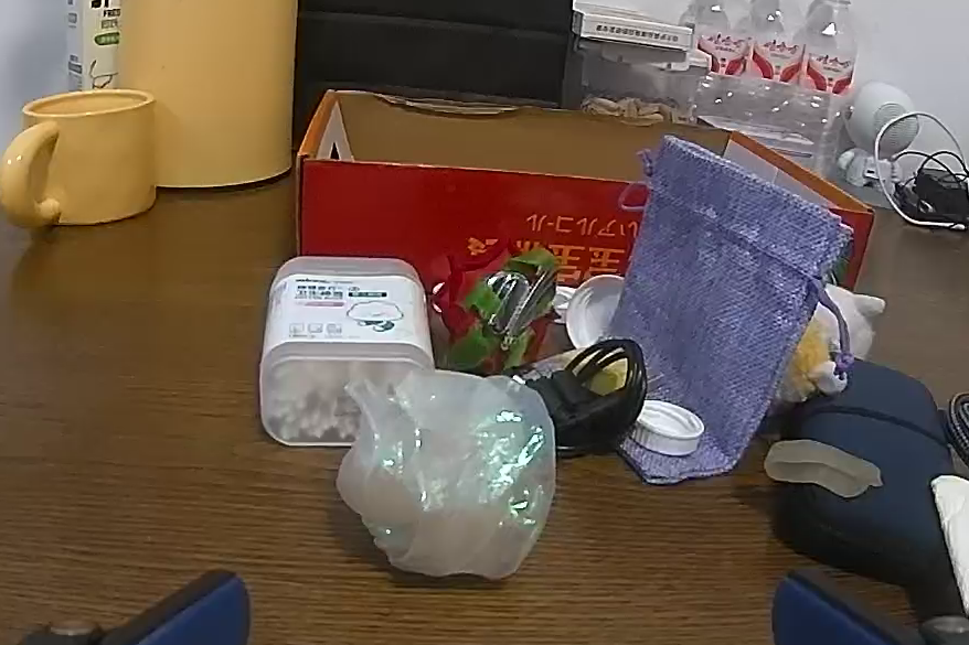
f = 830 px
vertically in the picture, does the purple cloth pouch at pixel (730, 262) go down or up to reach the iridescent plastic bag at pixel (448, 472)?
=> down
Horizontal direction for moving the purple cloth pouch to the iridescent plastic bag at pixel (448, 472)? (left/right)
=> left
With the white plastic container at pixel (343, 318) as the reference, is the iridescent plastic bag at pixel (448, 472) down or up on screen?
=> down
